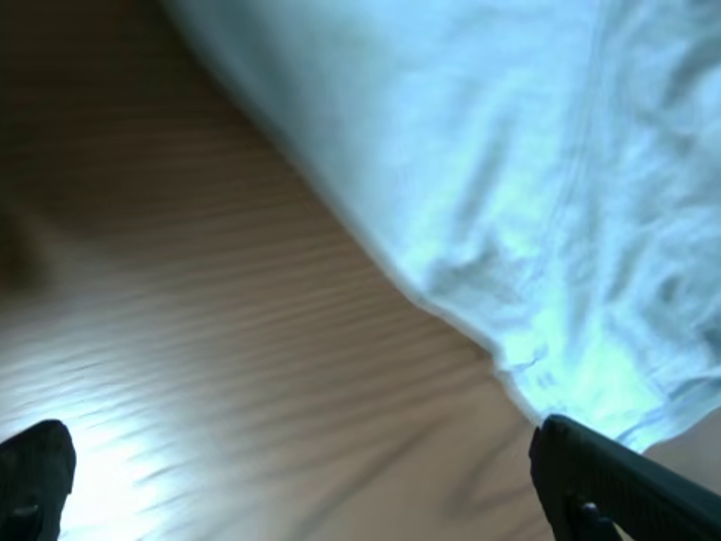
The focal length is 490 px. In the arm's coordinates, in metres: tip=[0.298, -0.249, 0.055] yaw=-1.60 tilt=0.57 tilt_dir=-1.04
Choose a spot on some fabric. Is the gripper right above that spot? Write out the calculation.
Fabric: pixel (529, 140)
Spot straight below the gripper: (202, 349)
Gap right in the image ≈ 0.135 m
Gap up in the image ≈ 0.070 m
Image right, in the arm's axes = (cos(yaw), sin(yaw)) = (cos(-1.60), sin(-1.60)) = (-0.029, -1.000)
Image up, in the arm's axes = (-sin(yaw), cos(yaw)) = (1.000, -0.029)
Move = gap right × image right + gap up × image up = 0.135 × (-0.029, -1.000) + 0.070 × (1.000, -0.029) = (0.066, -0.137) m
Target = tip + move = (0.298, -0.249) + (0.066, -0.137) = (0.364, -0.386) m
Length of the move = √(0.066² + (-0.137)²) = 0.152 m
Lined up (within 0.02 m)? 0.152 ≥ 0.02, so no
